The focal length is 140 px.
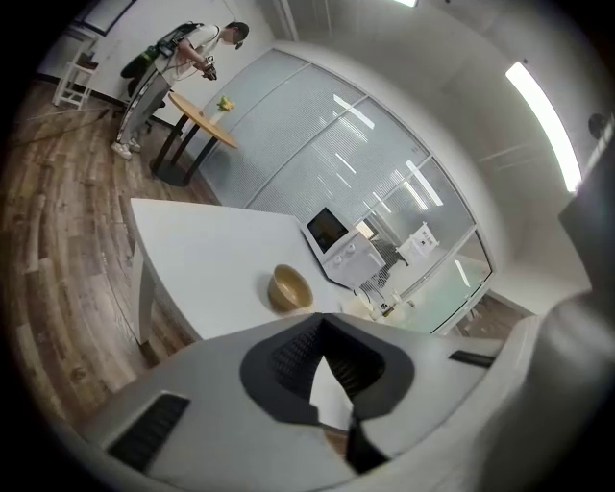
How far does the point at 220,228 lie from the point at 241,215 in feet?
0.438

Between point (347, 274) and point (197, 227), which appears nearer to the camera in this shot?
point (197, 227)

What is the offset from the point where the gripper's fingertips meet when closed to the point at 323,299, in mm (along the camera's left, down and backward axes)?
(-19, 145, -371)

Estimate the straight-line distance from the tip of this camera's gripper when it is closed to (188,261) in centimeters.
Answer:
25.6

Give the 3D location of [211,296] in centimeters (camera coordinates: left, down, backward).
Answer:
(17.6, 9.3, -20.7)

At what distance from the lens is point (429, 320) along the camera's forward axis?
1694mm

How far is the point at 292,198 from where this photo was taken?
5.195 feet

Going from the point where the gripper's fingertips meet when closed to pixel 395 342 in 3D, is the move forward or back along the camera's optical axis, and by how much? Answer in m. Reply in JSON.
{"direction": "back", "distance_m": 0.050}

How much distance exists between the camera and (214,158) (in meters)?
1.595

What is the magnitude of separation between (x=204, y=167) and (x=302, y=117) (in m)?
1.503

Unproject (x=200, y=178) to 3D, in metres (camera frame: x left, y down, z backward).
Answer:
(1.587, -0.882, -1.591)

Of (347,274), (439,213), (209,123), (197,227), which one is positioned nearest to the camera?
(197,227)

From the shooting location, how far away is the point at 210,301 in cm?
20.0

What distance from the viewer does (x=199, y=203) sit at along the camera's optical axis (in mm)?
1291

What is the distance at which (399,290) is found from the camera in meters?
1.627

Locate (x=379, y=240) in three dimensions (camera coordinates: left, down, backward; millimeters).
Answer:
(-720, -15, -1562)

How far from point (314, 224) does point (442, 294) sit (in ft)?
7.185

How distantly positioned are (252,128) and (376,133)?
1546 millimetres

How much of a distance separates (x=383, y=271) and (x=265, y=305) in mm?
1621

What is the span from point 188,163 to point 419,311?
3767mm

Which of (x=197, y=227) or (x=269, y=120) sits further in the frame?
(x=269, y=120)

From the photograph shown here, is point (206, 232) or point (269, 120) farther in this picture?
point (269, 120)

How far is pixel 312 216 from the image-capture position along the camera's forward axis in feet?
2.838

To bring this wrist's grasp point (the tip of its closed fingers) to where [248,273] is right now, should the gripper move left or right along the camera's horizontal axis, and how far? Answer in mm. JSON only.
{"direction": "left", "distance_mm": 164}

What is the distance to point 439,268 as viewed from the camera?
1527mm

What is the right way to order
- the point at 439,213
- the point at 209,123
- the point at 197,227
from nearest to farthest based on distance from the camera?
the point at 197,227
the point at 209,123
the point at 439,213

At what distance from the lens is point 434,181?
4.524 feet
